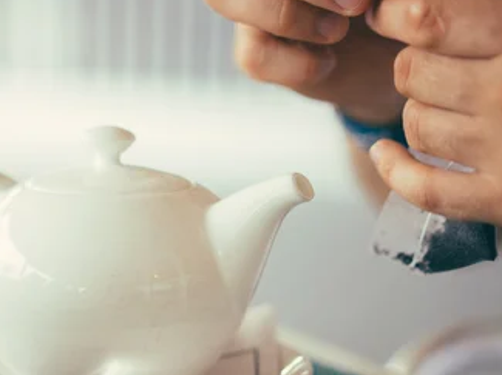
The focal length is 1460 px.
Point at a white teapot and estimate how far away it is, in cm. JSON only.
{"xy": [105, 272], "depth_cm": 58.9}
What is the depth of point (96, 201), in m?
0.60
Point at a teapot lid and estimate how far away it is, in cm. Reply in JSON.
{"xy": [108, 170], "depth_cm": 62.5}
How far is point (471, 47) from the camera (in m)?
0.58
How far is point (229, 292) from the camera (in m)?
0.61
